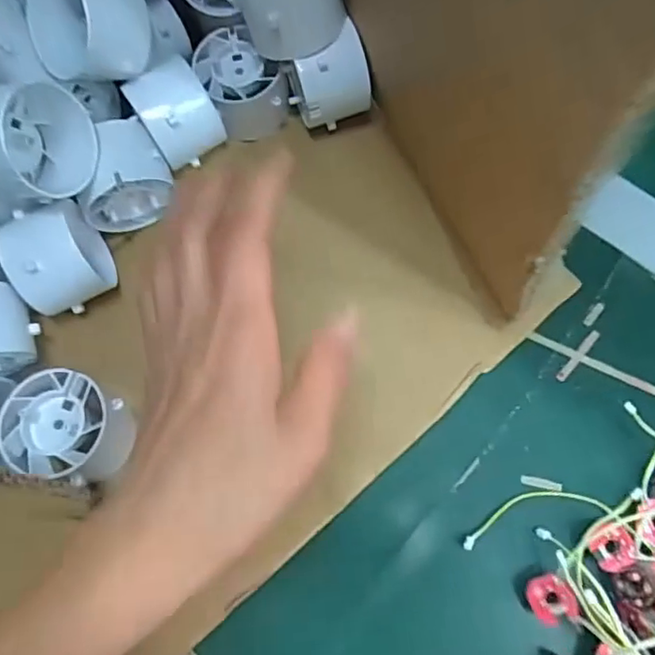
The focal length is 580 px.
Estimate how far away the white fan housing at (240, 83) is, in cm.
32.2
